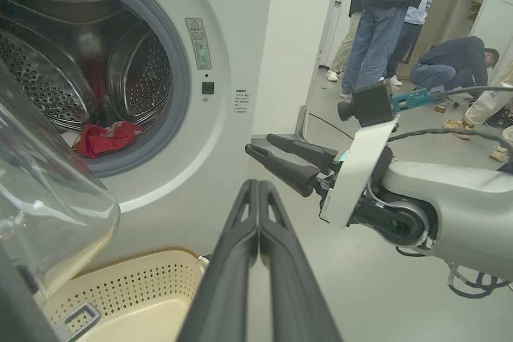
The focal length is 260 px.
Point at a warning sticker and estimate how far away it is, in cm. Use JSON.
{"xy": [195, 26], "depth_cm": 39.0}
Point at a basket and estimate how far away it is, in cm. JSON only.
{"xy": [140, 290], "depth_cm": 52.6}
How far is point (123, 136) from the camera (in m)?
0.484
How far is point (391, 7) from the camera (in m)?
1.800
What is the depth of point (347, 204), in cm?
19.7
